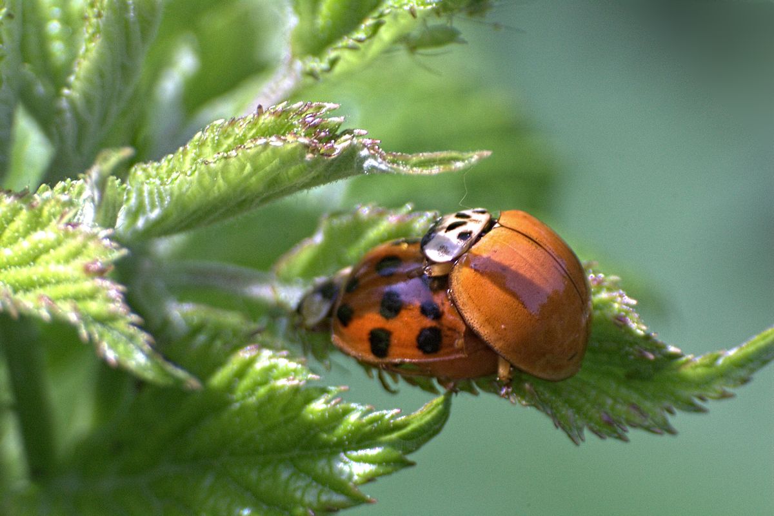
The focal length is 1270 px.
The mating ladybug pair at pixel (461,301) — how long is it?
1.2 centimetres
Looking at the mating ladybug pair at pixel (461,301), how wide is it?
0.7 centimetres
Estimate how far from the lens the green leaf at pixel (258,168) is.
(A) 14.4 centimetres
(B) 4.4 centimetres
(C) 8.0 centimetres
(D) 26.1 centimetres
B
How far back from the lens is the mating ladybug pair at pixel (461,301)?
(A) 1.0 centimetres
(B) 5.0 centimetres
(C) 2.3 centimetres
(D) 0.5 centimetres
B
